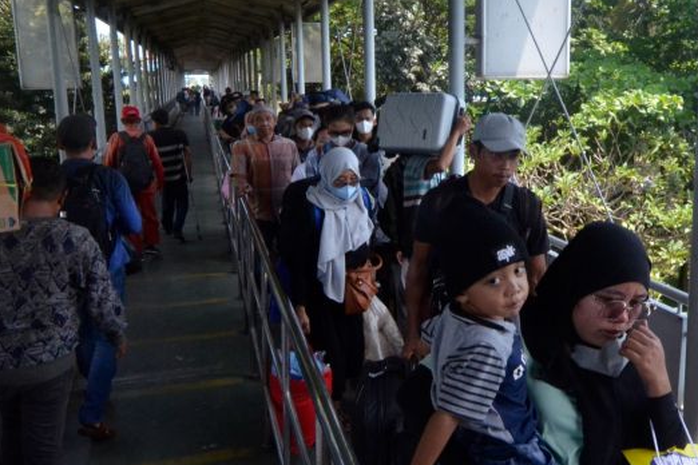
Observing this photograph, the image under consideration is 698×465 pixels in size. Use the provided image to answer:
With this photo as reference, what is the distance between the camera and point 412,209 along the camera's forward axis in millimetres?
3943

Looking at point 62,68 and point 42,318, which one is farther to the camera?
point 62,68

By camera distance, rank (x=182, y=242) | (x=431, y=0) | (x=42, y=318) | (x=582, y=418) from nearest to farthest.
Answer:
(x=582, y=418)
(x=42, y=318)
(x=182, y=242)
(x=431, y=0)

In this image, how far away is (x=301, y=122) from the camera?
21.3 ft

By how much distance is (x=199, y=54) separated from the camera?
42.8 m

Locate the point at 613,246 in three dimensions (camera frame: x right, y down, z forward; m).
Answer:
(0.51, 0.03, 1.61)

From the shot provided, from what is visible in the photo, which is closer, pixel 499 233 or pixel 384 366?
pixel 499 233

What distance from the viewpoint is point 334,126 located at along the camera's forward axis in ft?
15.7

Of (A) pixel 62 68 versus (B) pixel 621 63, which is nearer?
(A) pixel 62 68

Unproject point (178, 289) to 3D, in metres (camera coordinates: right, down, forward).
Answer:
(-1.34, 0.45, 6.41)

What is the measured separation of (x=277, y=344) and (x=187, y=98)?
33.6 m

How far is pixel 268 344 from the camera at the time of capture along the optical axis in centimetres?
347

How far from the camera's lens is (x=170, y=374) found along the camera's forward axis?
15.1 feet

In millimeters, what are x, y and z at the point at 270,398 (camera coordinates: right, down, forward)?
(-340, 724, 3539)

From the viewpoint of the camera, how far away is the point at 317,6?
15.6 metres

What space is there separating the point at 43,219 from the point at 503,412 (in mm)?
1746

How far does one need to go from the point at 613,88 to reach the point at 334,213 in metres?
12.4

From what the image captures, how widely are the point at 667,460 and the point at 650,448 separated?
5 cm

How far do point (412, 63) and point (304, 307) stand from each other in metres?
18.7

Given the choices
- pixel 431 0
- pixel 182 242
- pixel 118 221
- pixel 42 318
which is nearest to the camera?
pixel 42 318

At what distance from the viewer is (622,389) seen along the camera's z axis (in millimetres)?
1555

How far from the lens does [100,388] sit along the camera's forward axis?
3.75 m

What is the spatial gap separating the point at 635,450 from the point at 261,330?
2.86 meters
